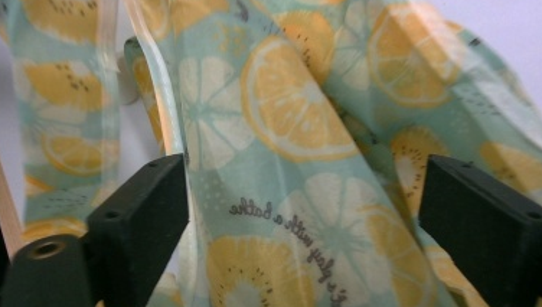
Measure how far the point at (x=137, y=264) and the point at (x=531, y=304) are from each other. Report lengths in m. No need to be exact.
0.08
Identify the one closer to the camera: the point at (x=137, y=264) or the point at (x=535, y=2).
point at (x=137, y=264)
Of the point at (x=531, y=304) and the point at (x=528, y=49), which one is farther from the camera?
point at (x=528, y=49)
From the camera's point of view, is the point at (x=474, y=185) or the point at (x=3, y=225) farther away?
point at (x=3, y=225)
